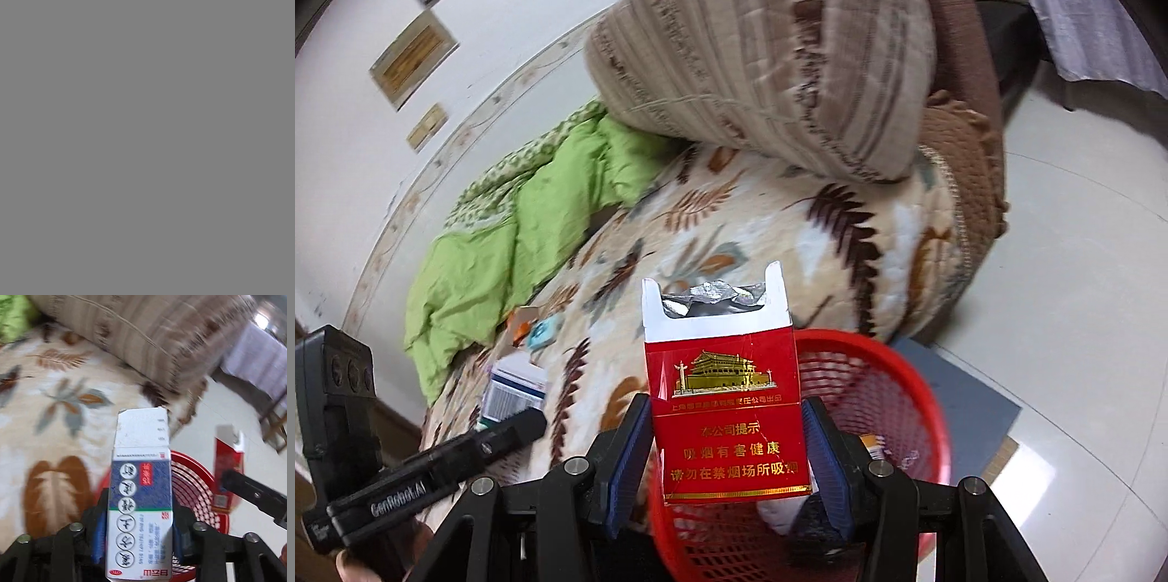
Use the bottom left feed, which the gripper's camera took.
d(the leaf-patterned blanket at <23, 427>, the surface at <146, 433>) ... 23.2 cm
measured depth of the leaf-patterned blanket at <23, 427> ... 24.2 cm
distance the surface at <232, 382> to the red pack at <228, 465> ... 209.1 cm
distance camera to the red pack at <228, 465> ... 15.0 cm
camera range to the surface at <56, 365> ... 38.0 cm
